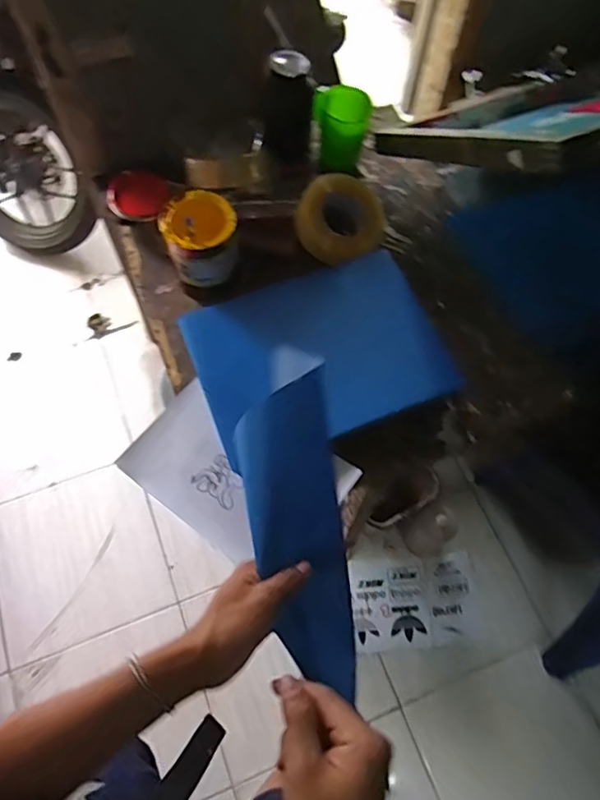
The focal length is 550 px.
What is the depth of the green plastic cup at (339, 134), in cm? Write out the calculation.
Opposite edges: (342, 84), (342, 173)
True size ≈ 16.2 cm
Size in pixels = 173 - 84 = 89 px
Distance from the camera = focal length * true size / size in pixels = 550 * 16.2 / 89 = 100.1 cm
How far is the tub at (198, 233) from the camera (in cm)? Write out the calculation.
Opposite edges: (200, 189), (200, 288)
True size ≈ 15.6 cm
Size in pixels = 288 - 189 = 99 px
Distance from the camera = focal length * true size / size in pixels = 550 * 15.6 / 99 = 86.7 cm
